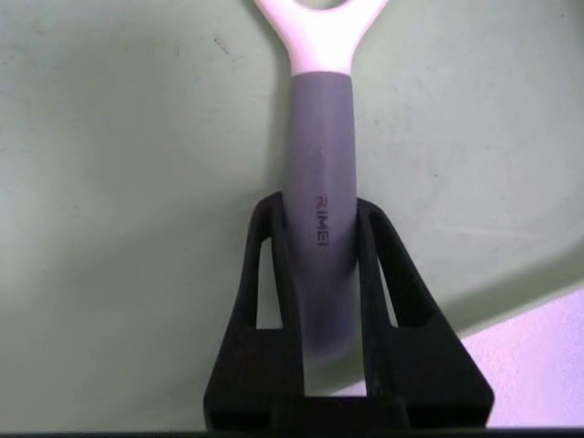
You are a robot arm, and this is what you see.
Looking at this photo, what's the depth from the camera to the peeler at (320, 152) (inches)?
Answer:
Approximately 4.2 in
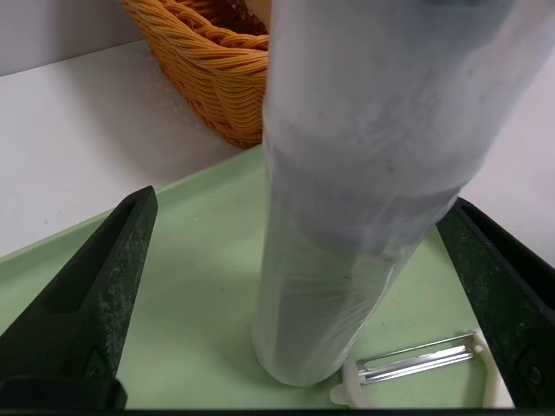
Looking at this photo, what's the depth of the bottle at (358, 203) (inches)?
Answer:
Approximately 2.4 in
